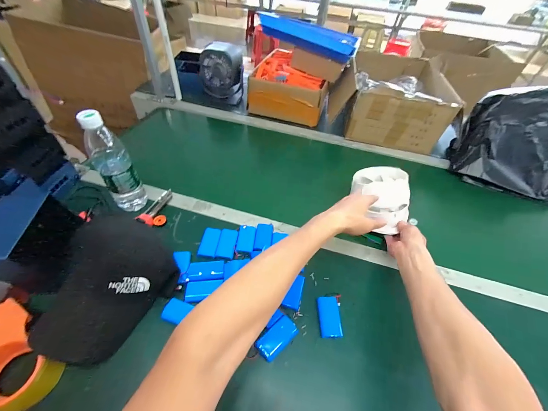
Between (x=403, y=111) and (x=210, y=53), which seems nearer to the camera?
(x=403, y=111)

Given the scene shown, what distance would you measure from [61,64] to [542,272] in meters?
2.10

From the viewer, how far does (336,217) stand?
1.135 feet

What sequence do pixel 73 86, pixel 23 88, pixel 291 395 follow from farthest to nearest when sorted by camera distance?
pixel 73 86 > pixel 23 88 > pixel 291 395

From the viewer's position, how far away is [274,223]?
0.56 meters

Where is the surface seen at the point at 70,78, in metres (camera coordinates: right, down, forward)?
(-0.929, -0.577, 1.085)

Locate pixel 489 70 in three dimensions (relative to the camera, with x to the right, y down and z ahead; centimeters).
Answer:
(103.2, -64.6, 114.3)

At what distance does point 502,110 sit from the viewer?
0.67 m

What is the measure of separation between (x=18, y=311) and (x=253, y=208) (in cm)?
66.9

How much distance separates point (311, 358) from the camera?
399 mm

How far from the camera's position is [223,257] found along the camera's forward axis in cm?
48.7

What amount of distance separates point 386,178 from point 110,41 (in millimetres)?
1443

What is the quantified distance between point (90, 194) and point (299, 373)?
1.761 feet

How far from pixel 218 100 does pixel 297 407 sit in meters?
0.96

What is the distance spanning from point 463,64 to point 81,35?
1807 millimetres

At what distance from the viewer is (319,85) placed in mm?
828

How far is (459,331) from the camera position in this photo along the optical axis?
29.4 centimetres

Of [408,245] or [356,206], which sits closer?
[356,206]

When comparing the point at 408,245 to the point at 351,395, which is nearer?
the point at 351,395

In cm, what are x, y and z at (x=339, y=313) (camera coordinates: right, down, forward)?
(12.3, 20.1, 44.2)

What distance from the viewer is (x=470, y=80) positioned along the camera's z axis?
1.19 metres

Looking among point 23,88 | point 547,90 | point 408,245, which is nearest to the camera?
point 408,245

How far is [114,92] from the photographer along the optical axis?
1283 millimetres
